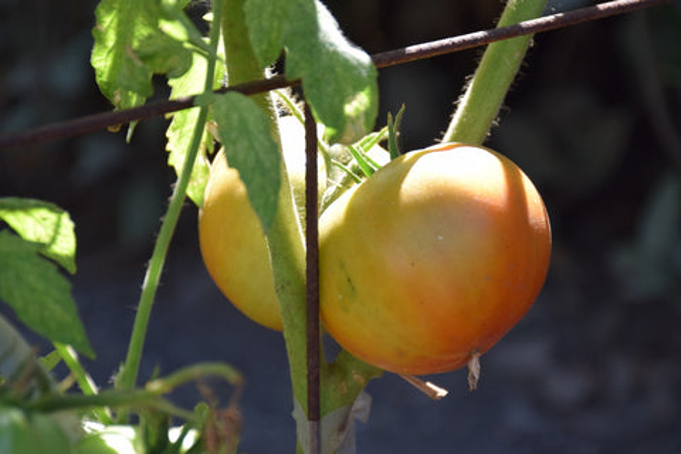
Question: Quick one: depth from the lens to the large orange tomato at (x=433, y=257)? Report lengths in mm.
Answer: 421 millimeters

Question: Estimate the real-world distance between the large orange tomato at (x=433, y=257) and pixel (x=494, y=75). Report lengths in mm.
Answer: 95 millimeters

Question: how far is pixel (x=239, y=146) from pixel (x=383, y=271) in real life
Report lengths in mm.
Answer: 71 millimeters

